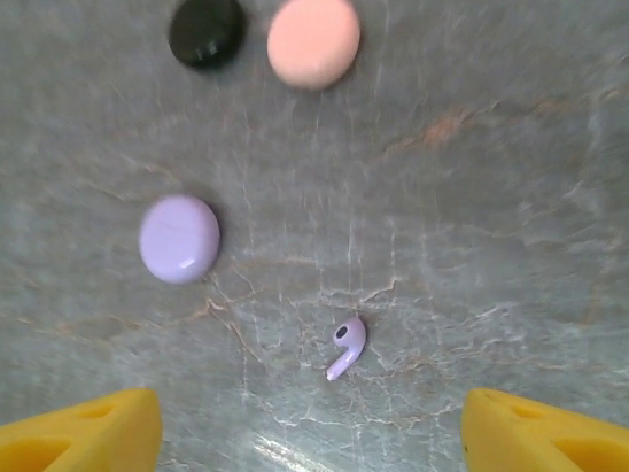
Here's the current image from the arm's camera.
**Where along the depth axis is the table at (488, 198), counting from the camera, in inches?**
approximately 7.7 inches

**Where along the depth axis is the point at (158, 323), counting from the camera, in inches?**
approximately 10.4 inches

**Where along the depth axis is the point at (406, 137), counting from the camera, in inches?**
approximately 8.5 inches

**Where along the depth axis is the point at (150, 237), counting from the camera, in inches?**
approximately 9.9 inches

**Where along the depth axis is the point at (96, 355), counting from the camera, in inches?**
approximately 11.2 inches

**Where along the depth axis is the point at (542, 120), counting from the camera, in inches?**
approximately 7.5 inches

